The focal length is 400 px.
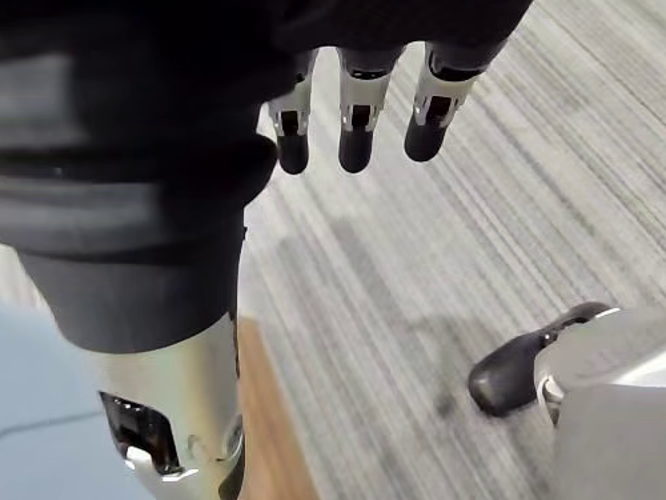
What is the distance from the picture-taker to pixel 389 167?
2.135ft

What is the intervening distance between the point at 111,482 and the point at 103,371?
32.7 centimetres

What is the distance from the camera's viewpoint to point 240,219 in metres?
0.061

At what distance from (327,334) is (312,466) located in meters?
0.189

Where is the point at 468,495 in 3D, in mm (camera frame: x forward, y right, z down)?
(522, 166, 305)

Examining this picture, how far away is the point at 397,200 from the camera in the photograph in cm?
63.5

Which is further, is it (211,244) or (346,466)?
(346,466)

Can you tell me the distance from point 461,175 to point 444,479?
412 millimetres

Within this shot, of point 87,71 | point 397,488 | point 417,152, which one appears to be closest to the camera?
point 87,71

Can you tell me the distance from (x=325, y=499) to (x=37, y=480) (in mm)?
416

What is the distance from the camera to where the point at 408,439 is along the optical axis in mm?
556

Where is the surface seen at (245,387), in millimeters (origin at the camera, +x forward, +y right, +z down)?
(542, -119, 186)

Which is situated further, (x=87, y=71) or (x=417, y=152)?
(x=417, y=152)

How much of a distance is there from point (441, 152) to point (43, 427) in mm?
582

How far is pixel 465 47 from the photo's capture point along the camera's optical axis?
89 mm

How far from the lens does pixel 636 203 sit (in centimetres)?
54.5

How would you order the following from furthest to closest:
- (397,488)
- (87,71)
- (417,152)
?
(397,488), (417,152), (87,71)

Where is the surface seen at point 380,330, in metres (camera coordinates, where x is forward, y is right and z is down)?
(0.600, 0.067, 0.116)

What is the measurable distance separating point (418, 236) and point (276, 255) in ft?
0.757

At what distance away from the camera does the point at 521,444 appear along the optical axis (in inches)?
20.38

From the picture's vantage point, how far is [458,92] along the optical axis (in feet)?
0.470

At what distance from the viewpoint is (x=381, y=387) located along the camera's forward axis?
58.1 centimetres

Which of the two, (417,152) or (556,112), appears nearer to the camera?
(417,152)
